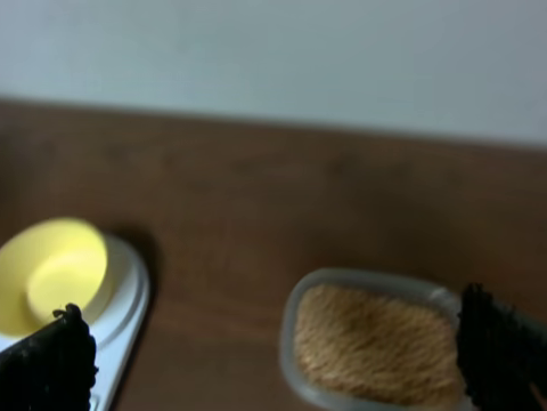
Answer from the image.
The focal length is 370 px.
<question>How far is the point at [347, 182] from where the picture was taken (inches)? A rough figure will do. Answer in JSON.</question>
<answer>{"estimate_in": 20}</answer>
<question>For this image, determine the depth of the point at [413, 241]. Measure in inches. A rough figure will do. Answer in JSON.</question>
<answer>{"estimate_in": 18}</answer>
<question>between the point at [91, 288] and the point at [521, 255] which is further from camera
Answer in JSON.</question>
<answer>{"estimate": "point at [521, 255]"}</answer>
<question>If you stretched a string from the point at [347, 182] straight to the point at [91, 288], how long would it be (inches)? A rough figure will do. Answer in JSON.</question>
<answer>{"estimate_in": 13}</answer>
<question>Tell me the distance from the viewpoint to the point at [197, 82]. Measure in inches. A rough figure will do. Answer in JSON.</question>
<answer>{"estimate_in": 22}</answer>
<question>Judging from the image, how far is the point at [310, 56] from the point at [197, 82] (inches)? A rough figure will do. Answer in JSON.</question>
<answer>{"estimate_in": 7}</answer>
